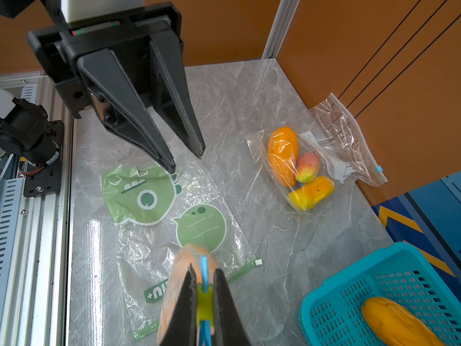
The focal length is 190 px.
Question: What would the mango at column 283, row 147 measure tip to tip in millimetres? Answer in JSON.
Answer: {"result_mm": 144}

